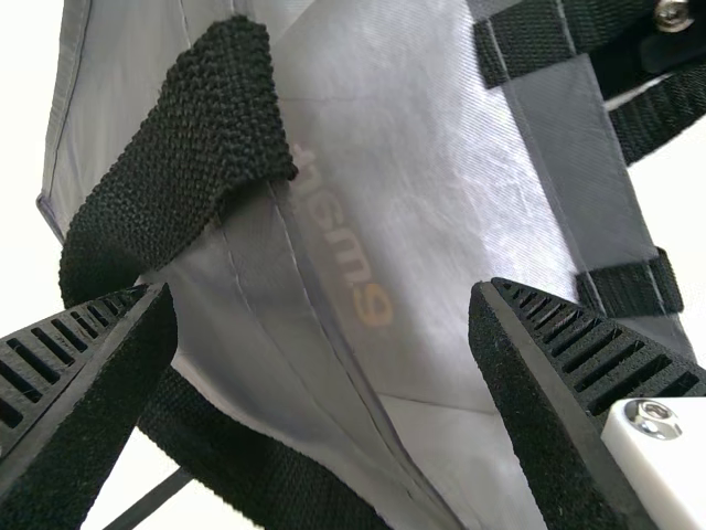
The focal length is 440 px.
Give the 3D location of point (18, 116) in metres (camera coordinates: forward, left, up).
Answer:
(0.386, 0.302, 0.133)

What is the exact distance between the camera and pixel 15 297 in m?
0.36

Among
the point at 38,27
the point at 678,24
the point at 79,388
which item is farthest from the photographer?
the point at 38,27

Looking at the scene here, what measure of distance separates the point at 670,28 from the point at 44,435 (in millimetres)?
214

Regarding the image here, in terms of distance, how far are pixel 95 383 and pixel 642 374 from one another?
0.10m

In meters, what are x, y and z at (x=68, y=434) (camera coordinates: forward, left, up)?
(0.068, 0.045, -0.027)

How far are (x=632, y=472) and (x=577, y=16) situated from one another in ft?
0.53

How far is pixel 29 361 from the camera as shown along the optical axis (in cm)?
7.9

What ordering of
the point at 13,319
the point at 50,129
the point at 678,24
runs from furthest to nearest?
1. the point at 13,319
2. the point at 50,129
3. the point at 678,24

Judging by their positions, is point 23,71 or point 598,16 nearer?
point 598,16

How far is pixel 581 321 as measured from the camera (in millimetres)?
89

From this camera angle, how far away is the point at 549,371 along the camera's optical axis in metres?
0.08

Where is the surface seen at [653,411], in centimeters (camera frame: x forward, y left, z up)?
(6.2, -4.3, -2.1)

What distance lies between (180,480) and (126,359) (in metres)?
0.40

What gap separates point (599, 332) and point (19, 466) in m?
0.10

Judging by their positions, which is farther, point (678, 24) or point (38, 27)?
point (38, 27)

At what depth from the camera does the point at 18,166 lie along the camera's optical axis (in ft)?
1.25

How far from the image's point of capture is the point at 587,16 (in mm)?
157

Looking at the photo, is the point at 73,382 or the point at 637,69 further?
the point at 637,69

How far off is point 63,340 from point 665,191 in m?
0.34

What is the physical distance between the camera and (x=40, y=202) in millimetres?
380

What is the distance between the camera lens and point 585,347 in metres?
0.08

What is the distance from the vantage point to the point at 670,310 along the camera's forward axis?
18.0 centimetres
